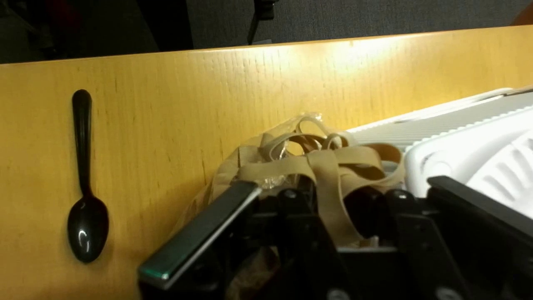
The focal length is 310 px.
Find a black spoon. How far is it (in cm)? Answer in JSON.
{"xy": [84, 176], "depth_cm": 28.8}
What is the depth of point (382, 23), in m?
1.196
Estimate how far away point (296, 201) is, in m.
0.121
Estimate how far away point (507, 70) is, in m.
0.381
